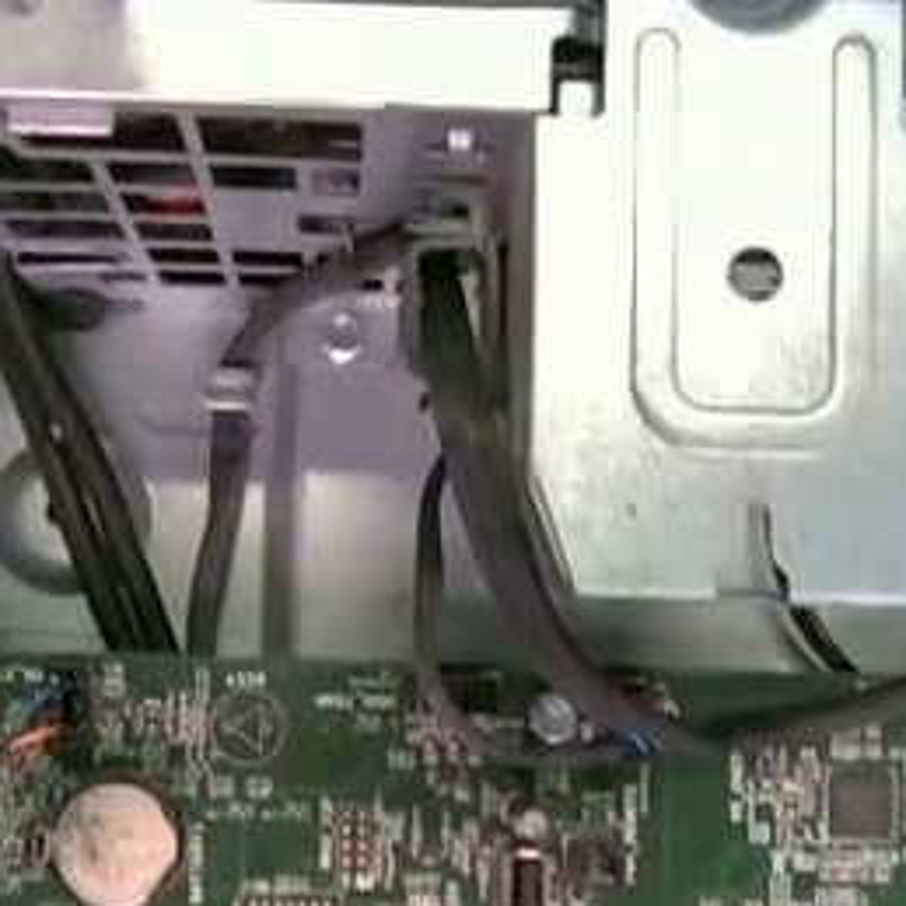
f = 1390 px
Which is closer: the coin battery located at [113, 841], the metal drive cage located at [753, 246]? The metal drive cage sits closer.
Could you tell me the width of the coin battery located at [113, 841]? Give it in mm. roughly 20 mm
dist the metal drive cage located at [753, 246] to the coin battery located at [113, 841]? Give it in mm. Looks like 133 mm.
